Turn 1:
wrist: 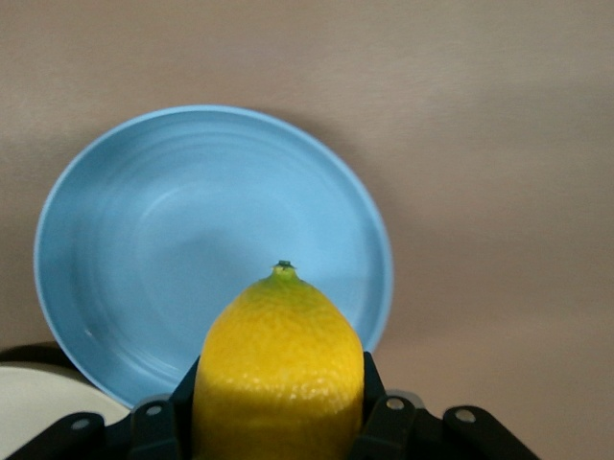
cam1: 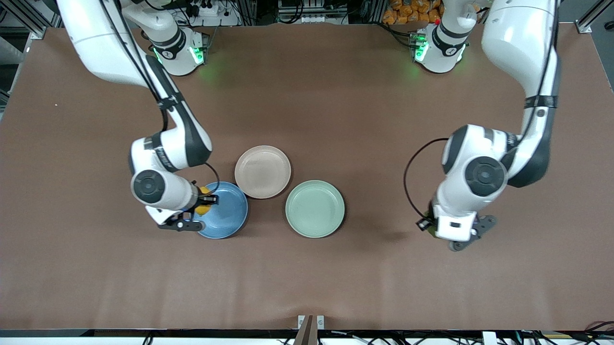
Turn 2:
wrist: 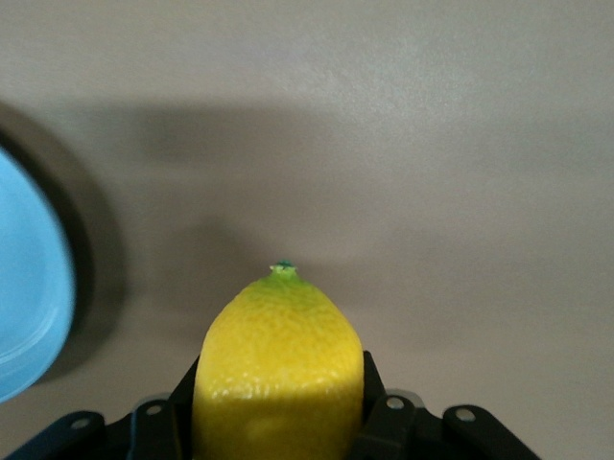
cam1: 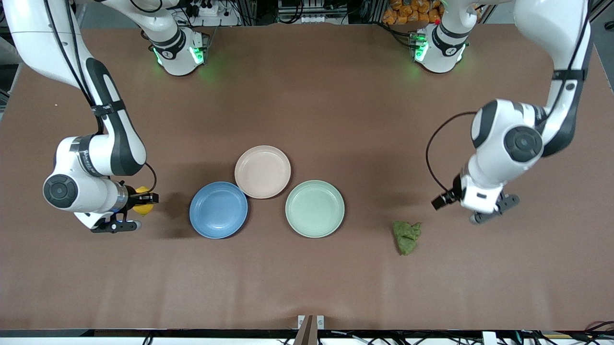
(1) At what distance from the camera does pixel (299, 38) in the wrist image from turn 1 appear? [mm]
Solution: 198
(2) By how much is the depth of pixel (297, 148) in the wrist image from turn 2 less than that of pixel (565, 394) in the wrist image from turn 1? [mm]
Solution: 58
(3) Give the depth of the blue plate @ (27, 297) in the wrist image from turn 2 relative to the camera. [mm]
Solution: 222
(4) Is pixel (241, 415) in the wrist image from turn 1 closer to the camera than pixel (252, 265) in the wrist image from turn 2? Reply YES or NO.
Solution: YES.
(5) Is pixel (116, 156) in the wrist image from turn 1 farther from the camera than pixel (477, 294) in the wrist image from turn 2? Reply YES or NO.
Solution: NO.
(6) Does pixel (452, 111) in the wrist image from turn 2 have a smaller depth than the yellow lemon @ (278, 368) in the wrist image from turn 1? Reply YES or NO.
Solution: NO.
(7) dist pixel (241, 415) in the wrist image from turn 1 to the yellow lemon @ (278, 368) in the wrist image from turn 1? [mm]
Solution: 16
